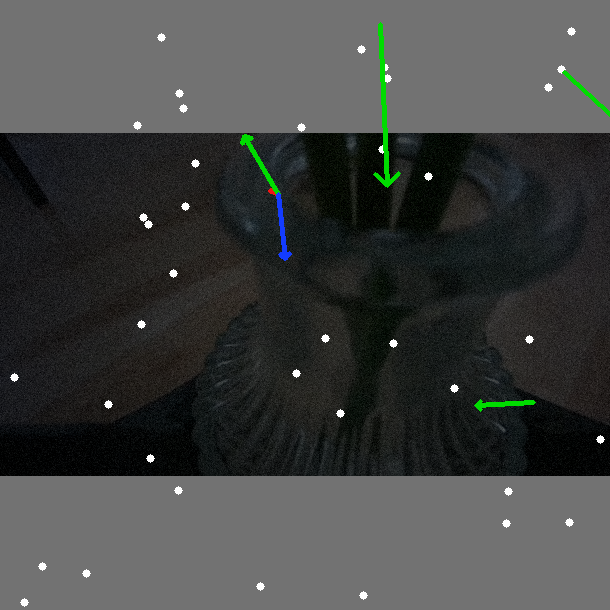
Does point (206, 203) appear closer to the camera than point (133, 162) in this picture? yes
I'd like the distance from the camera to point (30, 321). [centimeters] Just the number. 17.9
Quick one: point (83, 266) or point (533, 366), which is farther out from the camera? point (83, 266)
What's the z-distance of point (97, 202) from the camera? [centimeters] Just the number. 26.1
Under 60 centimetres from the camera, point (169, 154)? yes
